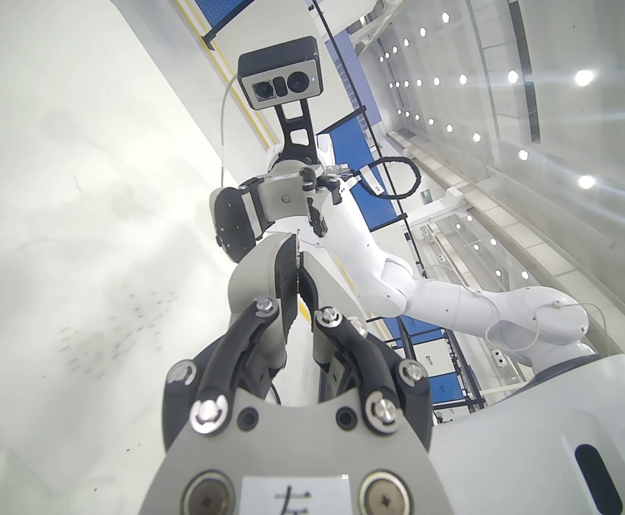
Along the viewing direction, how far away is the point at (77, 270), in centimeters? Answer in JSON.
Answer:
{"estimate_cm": 23.5}
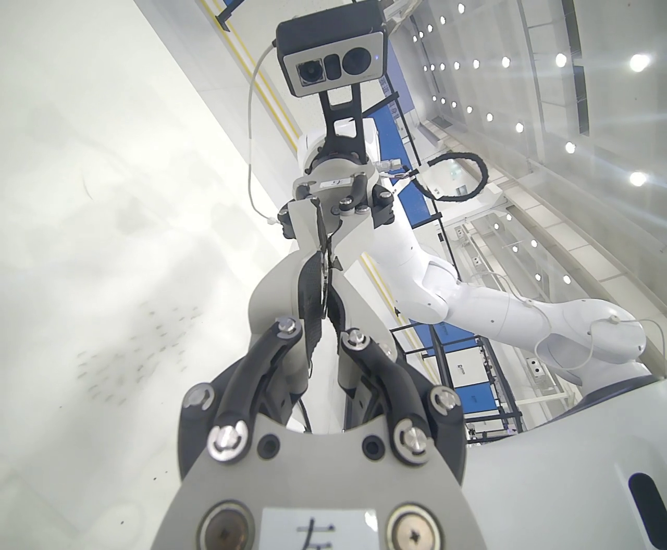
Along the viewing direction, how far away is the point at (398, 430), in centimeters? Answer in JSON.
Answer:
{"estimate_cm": 6.0}
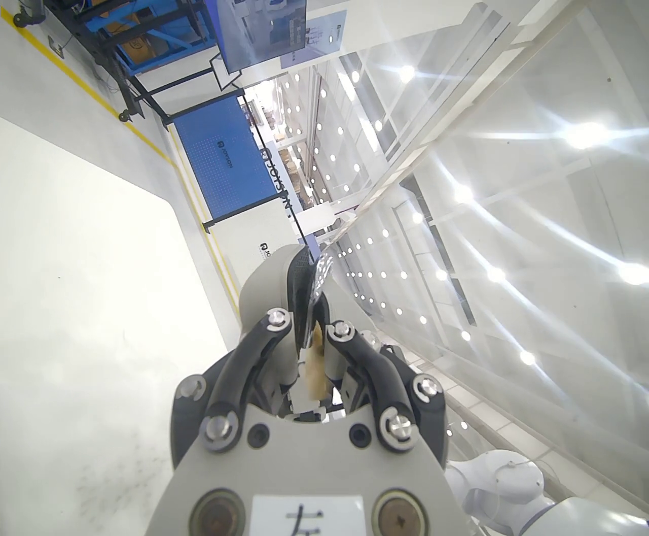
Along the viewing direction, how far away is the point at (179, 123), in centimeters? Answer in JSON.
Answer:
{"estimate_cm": 304.7}
